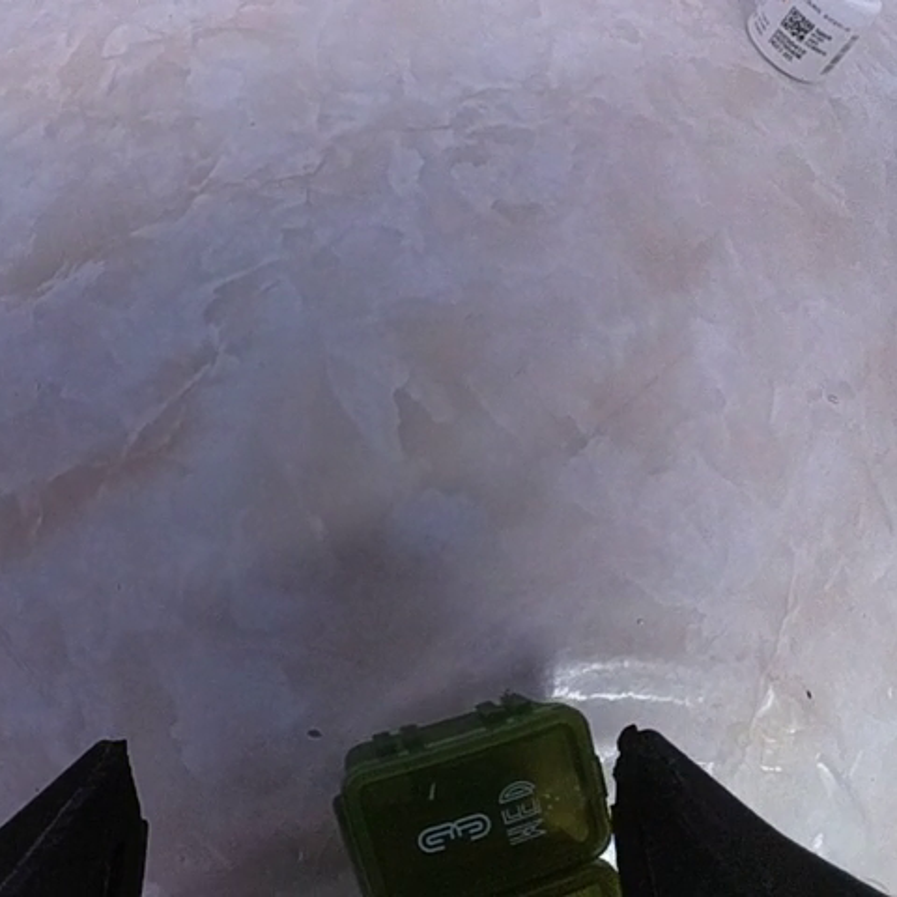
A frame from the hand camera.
Assuming x increases rightward, does the small white plastic bottle located at (804, 36) have a smaller x-coordinate than the image's centre pixel?
no
If the gripper must move toward the small white plastic bottle located at (804, 36), should it shift right or left in the camera image?
right
